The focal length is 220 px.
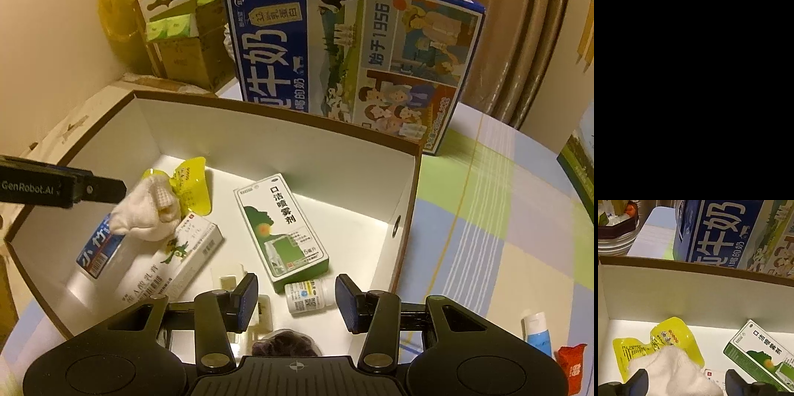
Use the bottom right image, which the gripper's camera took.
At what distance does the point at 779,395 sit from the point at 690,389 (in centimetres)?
12.2

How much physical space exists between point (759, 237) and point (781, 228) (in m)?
0.041

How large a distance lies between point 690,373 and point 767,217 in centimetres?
25.0

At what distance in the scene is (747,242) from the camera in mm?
342

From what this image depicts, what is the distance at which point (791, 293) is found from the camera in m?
0.278

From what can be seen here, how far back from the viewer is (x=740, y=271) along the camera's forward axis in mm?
252

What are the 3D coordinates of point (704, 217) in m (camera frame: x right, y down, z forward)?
(0.013, -0.112, 0.292)

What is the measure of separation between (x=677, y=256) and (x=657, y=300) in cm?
14.2

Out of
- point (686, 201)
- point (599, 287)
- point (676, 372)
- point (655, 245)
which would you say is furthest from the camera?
point (655, 245)

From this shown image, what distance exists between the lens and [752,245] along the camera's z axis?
35.0cm

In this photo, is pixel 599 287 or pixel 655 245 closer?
pixel 599 287

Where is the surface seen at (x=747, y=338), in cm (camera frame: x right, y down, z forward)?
(7.2, 5.5, 29.5)

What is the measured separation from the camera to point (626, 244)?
99.3 cm

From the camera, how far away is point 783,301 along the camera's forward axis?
0.291 metres

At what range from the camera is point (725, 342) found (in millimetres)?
322

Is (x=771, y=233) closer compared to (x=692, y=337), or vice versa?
(x=692, y=337)

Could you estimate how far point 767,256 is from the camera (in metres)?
0.376

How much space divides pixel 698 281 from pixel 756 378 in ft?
0.505

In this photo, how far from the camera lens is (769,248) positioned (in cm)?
36.2

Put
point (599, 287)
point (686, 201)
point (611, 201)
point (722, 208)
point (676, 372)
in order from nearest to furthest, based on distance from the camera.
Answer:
point (676, 372), point (599, 287), point (722, 208), point (686, 201), point (611, 201)

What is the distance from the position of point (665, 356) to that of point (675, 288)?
85 millimetres

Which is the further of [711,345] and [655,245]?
[655,245]

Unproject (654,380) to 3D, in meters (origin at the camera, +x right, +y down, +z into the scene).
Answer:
(-0.042, 0.083, 0.209)
